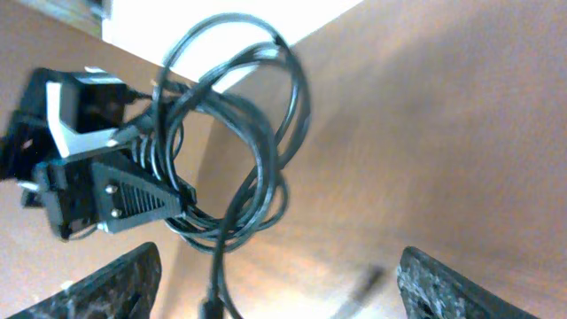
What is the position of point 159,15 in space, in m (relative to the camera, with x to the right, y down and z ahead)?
(-0.291, -0.342, 0.682)

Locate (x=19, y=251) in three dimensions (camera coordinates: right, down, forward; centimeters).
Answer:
(-64.0, 22.8, 69.9)

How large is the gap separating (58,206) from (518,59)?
39.6 centimetres

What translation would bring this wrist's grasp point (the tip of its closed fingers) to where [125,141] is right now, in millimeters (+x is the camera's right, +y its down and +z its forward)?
(-132, -49, 148)

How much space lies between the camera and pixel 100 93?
8.90 inches

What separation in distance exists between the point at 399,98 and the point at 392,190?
113 millimetres

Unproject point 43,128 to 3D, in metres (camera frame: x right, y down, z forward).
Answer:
(-0.226, -0.029, 0.271)

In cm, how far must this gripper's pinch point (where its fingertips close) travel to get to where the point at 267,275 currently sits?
39.7

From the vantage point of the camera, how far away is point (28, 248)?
2.321 ft

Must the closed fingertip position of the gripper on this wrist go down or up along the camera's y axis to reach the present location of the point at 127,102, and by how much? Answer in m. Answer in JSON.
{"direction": "up", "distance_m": 0.084}

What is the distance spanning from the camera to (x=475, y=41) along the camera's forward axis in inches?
11.25

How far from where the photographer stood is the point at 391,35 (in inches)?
15.32

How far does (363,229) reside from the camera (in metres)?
0.331

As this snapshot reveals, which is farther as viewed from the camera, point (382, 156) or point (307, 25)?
point (307, 25)

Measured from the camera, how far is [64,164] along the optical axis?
8.35 inches

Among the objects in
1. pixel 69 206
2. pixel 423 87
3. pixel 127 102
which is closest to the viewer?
pixel 69 206

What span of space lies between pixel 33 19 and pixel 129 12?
325 millimetres

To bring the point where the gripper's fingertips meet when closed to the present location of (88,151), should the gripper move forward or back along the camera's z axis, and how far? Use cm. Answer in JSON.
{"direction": "forward", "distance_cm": 13.6}

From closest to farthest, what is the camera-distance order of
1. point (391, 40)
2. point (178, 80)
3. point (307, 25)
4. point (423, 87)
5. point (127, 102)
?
point (127, 102)
point (423, 87)
point (391, 40)
point (307, 25)
point (178, 80)

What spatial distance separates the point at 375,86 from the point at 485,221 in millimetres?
218

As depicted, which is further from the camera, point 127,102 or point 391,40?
point 391,40

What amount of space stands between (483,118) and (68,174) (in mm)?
349

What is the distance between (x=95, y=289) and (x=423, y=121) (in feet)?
1.049

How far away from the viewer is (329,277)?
1.156ft

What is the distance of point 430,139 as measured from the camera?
0.295 m

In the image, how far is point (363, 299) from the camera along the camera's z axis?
30.4 cm

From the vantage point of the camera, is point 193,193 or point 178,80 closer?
point 193,193
